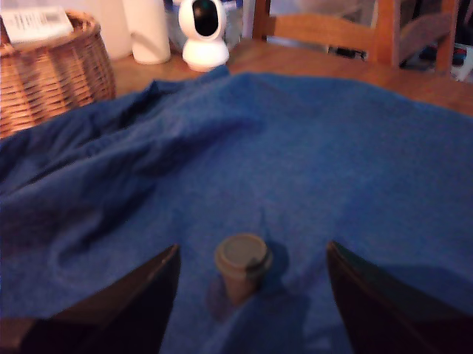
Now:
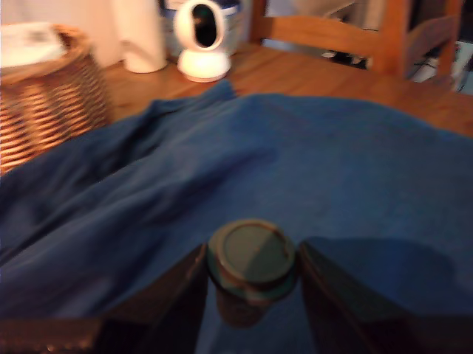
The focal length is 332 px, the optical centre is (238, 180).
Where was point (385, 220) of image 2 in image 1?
[358, 177]
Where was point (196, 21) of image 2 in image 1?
[198, 11]
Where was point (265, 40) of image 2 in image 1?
[268, 37]
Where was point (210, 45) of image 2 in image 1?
[210, 34]
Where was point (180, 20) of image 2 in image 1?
[183, 11]
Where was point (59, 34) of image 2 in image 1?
[69, 16]
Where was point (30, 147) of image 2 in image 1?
[39, 112]
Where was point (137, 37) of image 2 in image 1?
[144, 29]
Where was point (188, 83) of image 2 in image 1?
[190, 72]
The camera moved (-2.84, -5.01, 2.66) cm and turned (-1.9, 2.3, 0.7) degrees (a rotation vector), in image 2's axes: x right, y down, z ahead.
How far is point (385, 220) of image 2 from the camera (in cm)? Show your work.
Same point in image 1: (358, 177)
Lens distortion: small
Corrected for the turn = (358, 177) rotated by (1.9, -2.3, -0.7) degrees = (343, 165)
Disparity in y = 165 - 220 = -55 px
Pixels from centre = 165 - 180 = -15 px
Depth = (focal length × move down - pixels from centre × move ahead) / disparity = (332 × (-5.01) - (-15) × 2.66) / (-55) = (-1663.32 - (-39.9)) / (-55) = -1623.42 / (-55) = 29.5 cm
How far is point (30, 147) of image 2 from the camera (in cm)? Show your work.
Same point in image 1: (39, 112)
Lens distortion: small
Corrected for the turn = (39, 112) rotated by (1.9, -2.3, -0.7) degrees = (18, 101)
Disparity in y = 101 - 147 = -46 px
Pixels from centre = 101 - 180 = -79 px
Depth = (focal length × move down - pixels from centre × move ahead) / disparity = (332 × (-5.01) - (-79) × 2.66) / (-46) = (-1663.32 - (-210.14)) / (-46) = -1453.18 / (-46) = 31.6 cm
